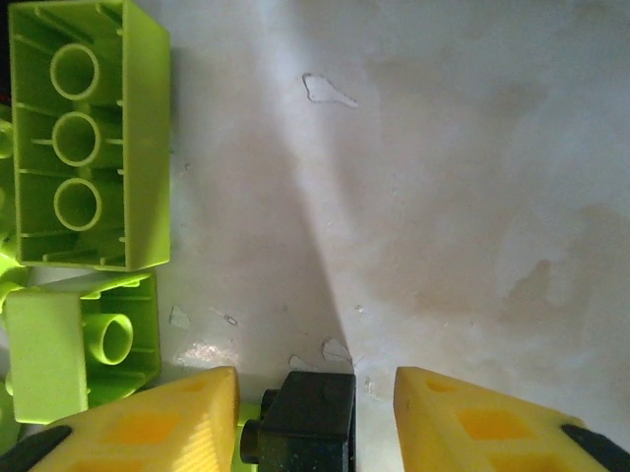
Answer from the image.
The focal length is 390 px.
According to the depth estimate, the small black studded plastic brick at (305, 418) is 87 millimeters from the camera.
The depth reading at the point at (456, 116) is 99 millimeters.
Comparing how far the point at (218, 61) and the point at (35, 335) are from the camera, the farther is the point at (218, 61).
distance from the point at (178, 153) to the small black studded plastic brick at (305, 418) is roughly 79 millimeters
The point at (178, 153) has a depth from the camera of 112 millimeters.
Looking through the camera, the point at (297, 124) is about 106 millimeters away.
